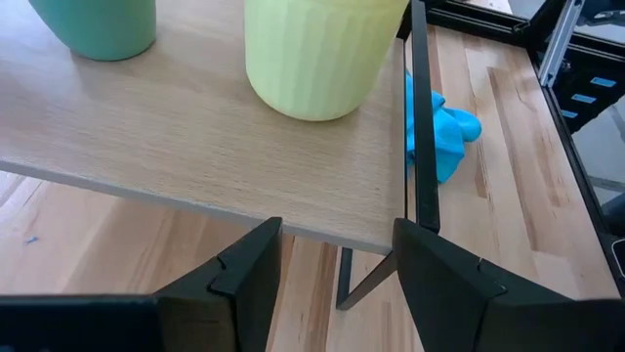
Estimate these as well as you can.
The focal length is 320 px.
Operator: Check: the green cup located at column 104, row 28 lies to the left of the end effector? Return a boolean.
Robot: True
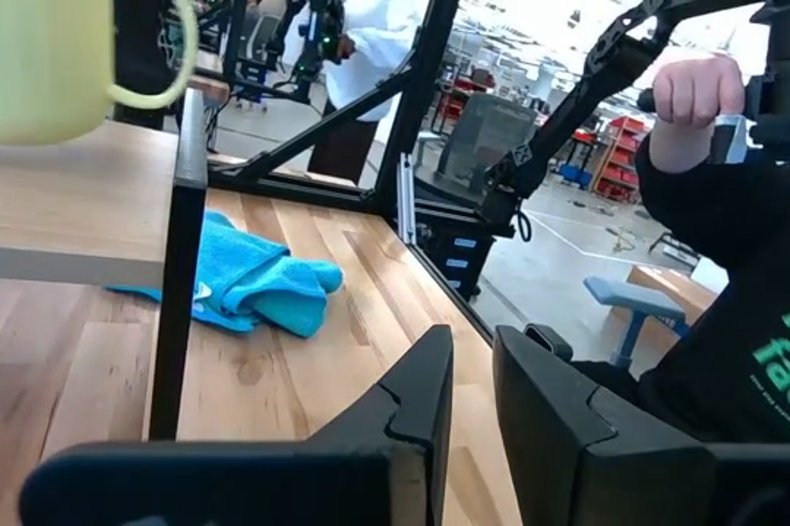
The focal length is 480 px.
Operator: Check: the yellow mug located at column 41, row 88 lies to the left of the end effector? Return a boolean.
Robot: True
